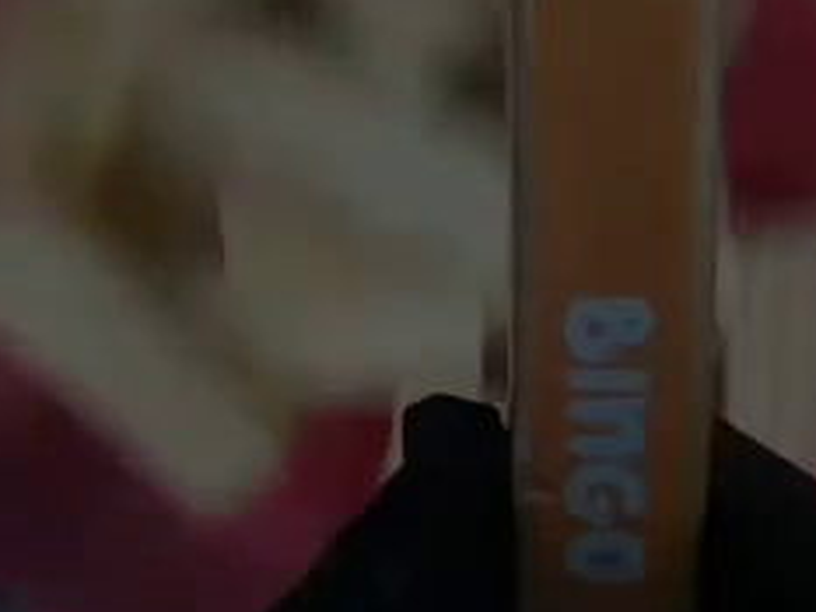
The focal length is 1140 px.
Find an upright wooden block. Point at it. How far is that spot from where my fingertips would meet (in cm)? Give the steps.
Where the fingertips would meet: at (595, 450), depth ≈ 10.9 cm
Upright wooden block: at (607, 459), depth ≈ 7.8 cm
Forward = object depth - fingertip depth = 7.8 - 10.9 = -3.1 cm
Right of the fingertips ≈ -0.2 cm
Down from the fingertips ≈ -0.5 cm
Total distance = sqrt(forward^2 + right^2 + down^2) = sqrt((-3.1)^2 + (-0.2)^2 + (-0.5)^2) = 3.1 cm
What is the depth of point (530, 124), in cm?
7.5
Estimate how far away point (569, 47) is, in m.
0.074
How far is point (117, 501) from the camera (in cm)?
28.3
